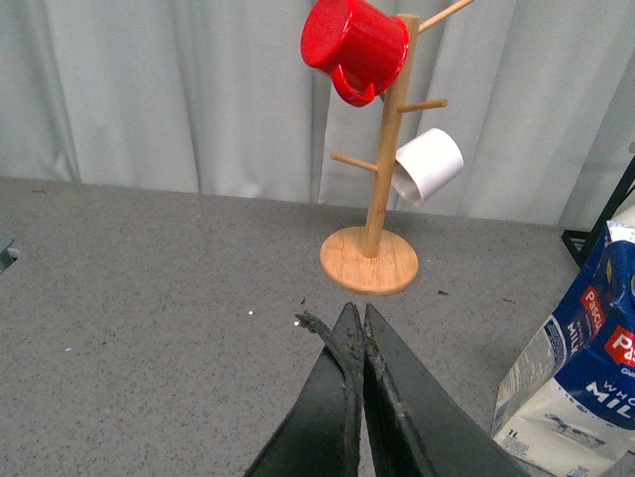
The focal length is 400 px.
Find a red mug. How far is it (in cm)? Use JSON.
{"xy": [358, 44], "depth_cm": 32.5}
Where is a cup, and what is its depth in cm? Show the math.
Position in the image: (431, 159)
Edges: (396, 189), (452, 140)
Size in the image = sqrt((452 - 396)^2 + (189 - 140)^2) = 74 px
Physical size: about 8.9 cm
Distance from the camera = focal length * physical size / size in the image = 400 * 8.9 / 74 = 48.1 cm
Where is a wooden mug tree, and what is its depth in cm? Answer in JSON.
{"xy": [369, 260], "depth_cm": 51.8}
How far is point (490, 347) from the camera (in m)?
0.430
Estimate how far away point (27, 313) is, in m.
0.431
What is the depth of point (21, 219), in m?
0.570
